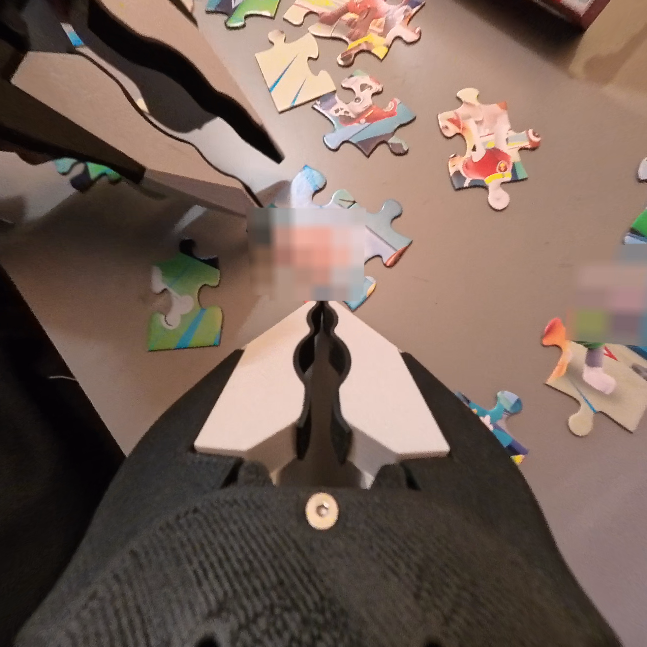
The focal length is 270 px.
* **distance from the surface at <370, 495> to the surface at <506, 354>:** 135 millimeters
* **less depth (the surface at <612, 82> vs the surface at <154, 70>):** the surface at <154, 70>
* **the surface at <506, 354>-to-surface at <296, 177> depth gap:** 33 millimeters
* **depth to the surface at <435, 465>:** 61 millimeters
* **how much farther the surface at <151, 247> is than the surface at <370, 495>:** 130 millimeters
